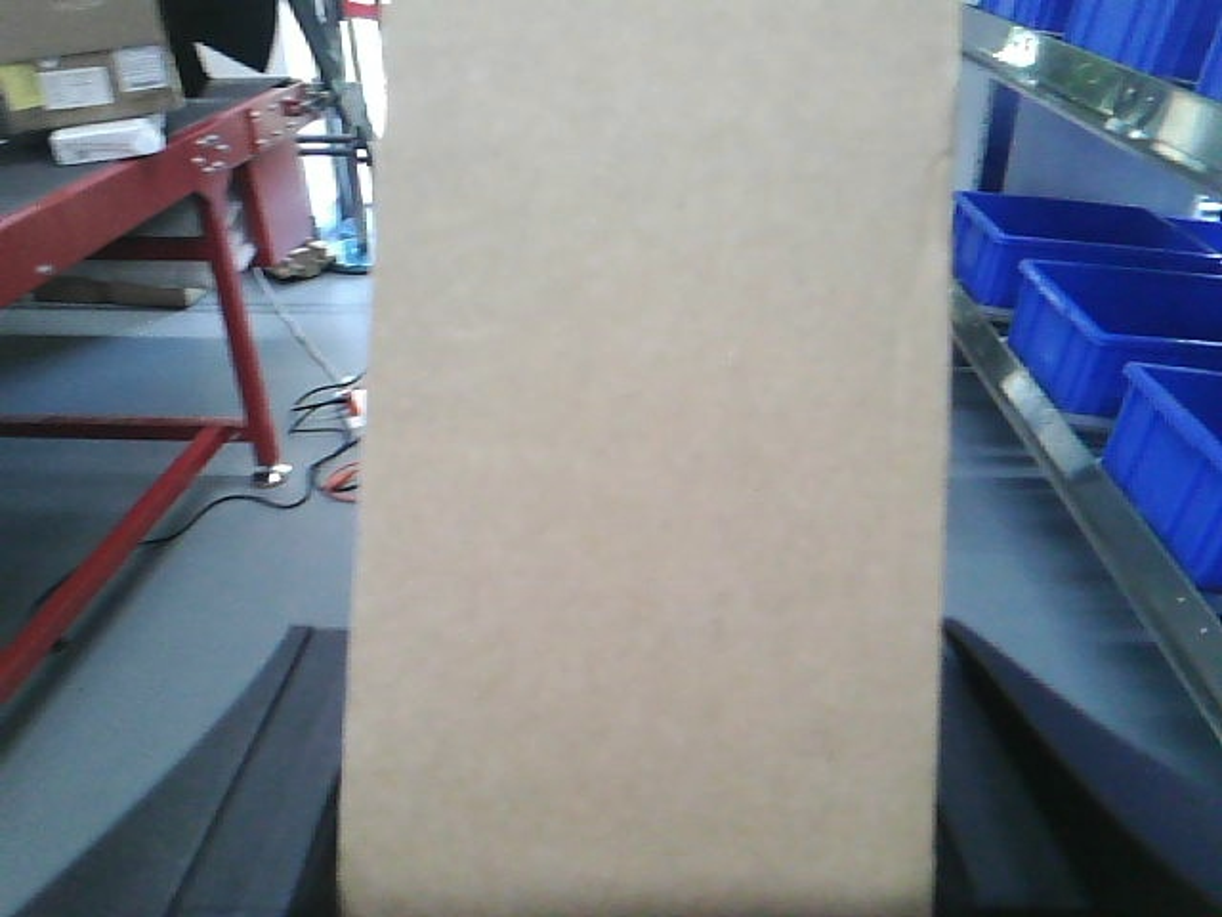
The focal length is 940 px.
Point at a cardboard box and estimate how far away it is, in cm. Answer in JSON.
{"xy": [650, 383], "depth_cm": 7.5}
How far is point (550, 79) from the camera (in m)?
0.077
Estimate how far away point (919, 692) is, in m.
0.074
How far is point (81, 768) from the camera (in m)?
1.239
